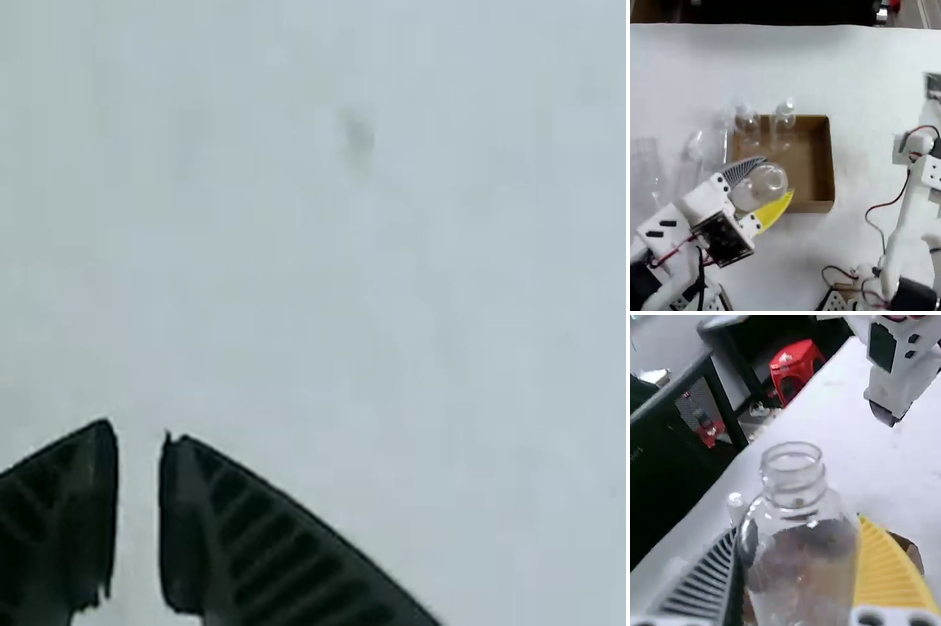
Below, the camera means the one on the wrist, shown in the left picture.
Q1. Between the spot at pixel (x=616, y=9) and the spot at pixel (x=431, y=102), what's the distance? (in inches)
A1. 1.6 inches

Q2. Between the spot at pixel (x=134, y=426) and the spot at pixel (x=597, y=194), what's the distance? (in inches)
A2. 3.9 inches

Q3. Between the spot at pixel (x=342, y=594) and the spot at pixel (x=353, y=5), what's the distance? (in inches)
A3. 5.5 inches

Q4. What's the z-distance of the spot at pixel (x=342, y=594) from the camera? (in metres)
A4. 0.106 metres

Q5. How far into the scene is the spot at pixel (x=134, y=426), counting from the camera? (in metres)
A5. 0.213 metres

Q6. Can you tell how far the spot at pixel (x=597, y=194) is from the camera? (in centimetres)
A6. 22.8 centimetres

